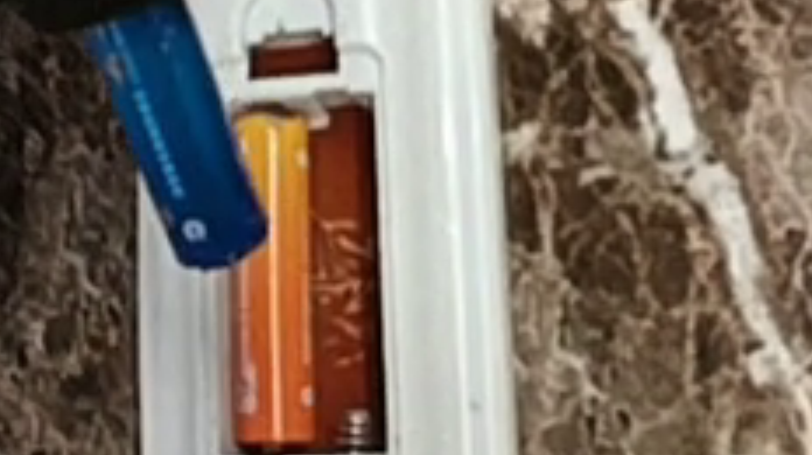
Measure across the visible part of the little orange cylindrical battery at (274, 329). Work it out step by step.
Physical span ≈ 4.3 cm
Edge pixels: (274, 113), (274, 453)
Span in pixels = 453 − 113 = 340 px
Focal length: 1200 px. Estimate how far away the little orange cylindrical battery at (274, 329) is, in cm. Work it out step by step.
Distance from the camera = focal length × physical span ÷ span in pixels = 1200 × 4.3 ÷ 340 = 15.2 cm
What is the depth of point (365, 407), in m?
0.14
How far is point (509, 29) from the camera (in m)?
0.17
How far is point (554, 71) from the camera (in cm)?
17.0
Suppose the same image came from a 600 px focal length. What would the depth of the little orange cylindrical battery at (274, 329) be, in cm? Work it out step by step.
Distance from the camera = focal length × physical span ÷ span in pixels = 600 × 4.3 ÷ 340 = 7.6 cm
